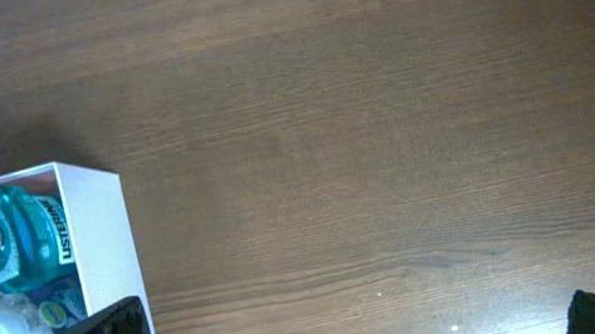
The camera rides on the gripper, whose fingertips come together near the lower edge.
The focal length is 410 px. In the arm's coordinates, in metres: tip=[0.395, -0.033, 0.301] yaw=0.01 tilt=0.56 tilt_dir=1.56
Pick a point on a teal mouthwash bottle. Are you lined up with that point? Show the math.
Teal mouthwash bottle: at (8, 236)
Spot straight below the gripper: (341, 247)
Gap right in the image: about -0.230 m
Gap up in the image: about 0.013 m
Image right, in the arm's axes = (cos(yaw), sin(yaw)) = (cos(0.01), sin(0.01)) = (1.000, 0.010)
Image up, in the arm's axes = (-sin(yaw), cos(yaw)) = (-0.010, 1.000)
Move = gap right * image right + gap up * image up = -0.230 * (1.000, 0.010) + 0.013 * (-0.010, 1.000) = (-0.230, 0.011) m
New position = tip + move = (0.395, -0.033) + (-0.230, 0.011) = (0.165, -0.022) m
Distance to move = sqrt((-0.230)^2 + 0.011^2) = 0.230 m
Lined up (within 0.02 m)? 0.230 >= 0.02, so no
